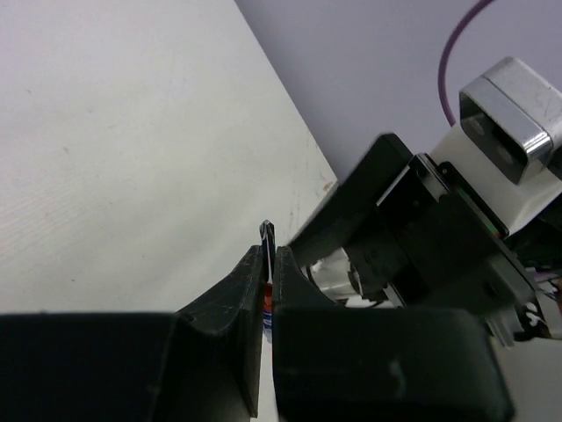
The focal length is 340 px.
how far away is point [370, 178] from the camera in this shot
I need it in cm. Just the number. 19
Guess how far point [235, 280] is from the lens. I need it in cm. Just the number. 10
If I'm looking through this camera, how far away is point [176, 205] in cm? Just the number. 43
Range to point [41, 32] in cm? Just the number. 36
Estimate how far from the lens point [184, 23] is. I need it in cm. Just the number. 54
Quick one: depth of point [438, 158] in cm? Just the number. 19
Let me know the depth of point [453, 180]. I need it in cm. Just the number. 18
